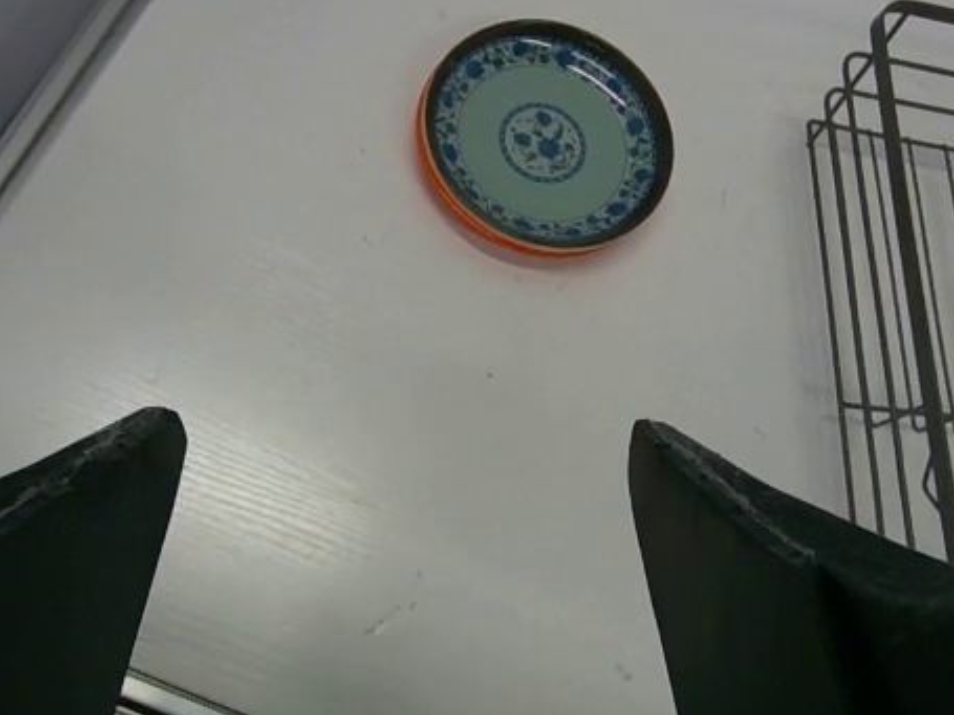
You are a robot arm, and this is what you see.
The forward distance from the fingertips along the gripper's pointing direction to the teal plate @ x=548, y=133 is 32.8 centimetres.
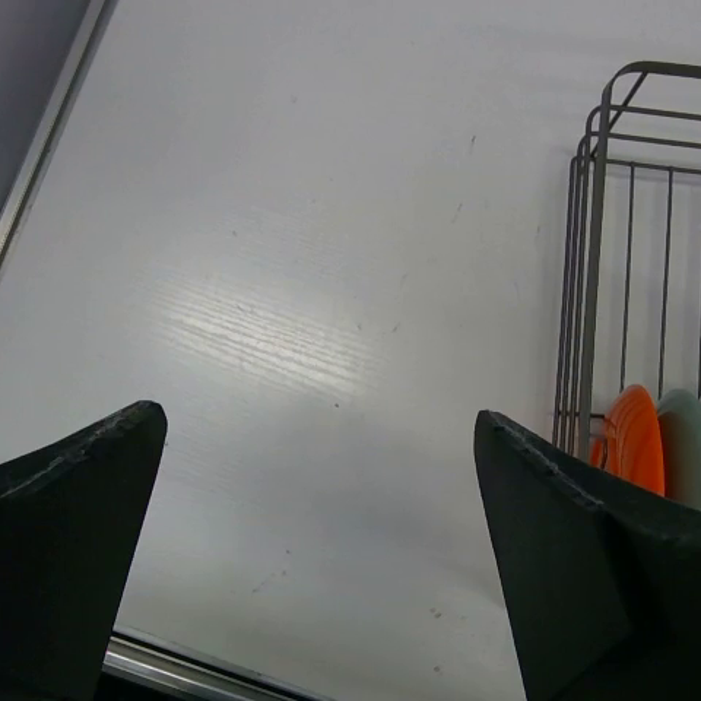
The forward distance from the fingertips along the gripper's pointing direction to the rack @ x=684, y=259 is 25.9 centimetres.
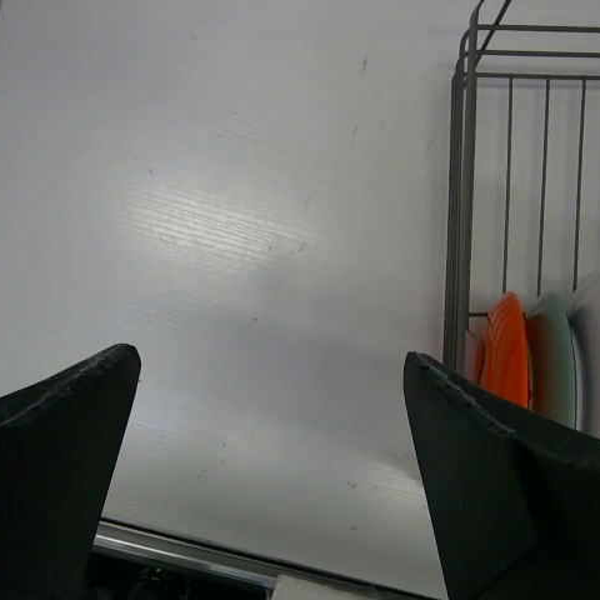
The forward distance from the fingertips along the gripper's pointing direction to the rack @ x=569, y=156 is 27.6 centimetres.
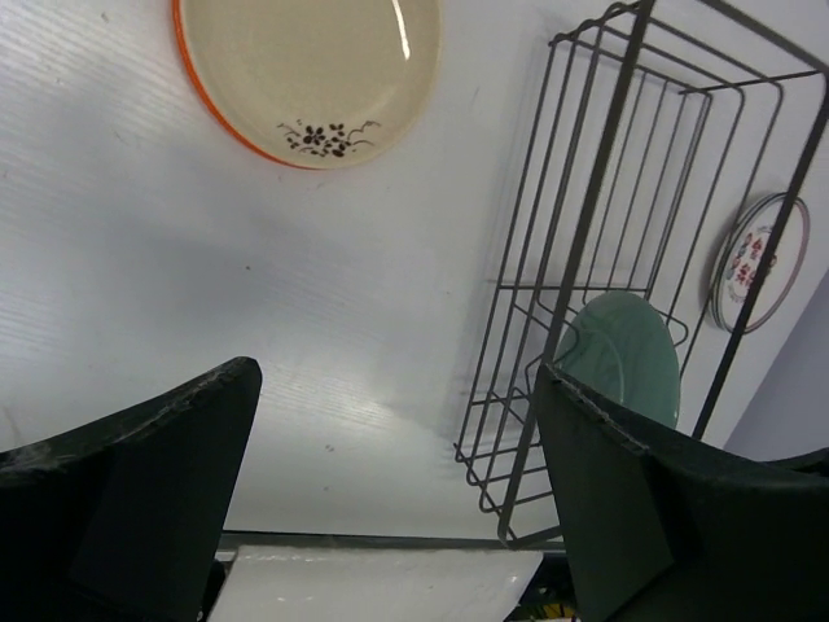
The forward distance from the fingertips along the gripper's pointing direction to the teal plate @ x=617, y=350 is 12.3 centimetres.
